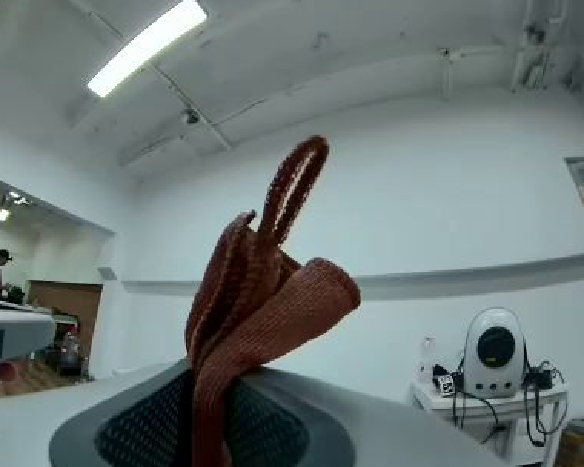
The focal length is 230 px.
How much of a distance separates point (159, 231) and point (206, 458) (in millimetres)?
2761

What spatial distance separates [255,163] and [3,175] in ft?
8.69

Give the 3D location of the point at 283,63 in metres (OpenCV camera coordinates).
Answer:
(0.014, -1.543, 1.924)

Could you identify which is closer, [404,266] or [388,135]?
[404,266]

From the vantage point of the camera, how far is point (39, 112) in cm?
144.5

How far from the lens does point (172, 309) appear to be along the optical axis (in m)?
2.11

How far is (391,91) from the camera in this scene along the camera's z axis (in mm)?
2026

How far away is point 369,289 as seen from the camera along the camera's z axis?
1.72 m

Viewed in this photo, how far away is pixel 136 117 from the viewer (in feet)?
7.00

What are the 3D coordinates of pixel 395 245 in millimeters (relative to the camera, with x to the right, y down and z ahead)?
(718, 72, 1642)

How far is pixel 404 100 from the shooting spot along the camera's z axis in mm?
2056

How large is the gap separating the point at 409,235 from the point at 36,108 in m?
3.86

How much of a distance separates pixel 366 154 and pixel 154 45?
1.81m

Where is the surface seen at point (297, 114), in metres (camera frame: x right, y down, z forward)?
(0.100, -1.172, 2.242)

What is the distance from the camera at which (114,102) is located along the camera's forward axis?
1868 mm

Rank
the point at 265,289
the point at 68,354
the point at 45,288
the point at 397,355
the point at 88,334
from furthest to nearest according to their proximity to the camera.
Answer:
the point at 45,288 → the point at 88,334 → the point at 68,354 → the point at 397,355 → the point at 265,289

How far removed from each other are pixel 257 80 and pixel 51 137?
95.15 inches

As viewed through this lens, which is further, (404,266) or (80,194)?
(80,194)

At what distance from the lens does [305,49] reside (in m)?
1.82

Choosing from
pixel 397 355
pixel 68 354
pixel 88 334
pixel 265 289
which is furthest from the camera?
pixel 88 334

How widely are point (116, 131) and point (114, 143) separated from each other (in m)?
0.25

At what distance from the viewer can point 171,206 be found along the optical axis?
247.1cm
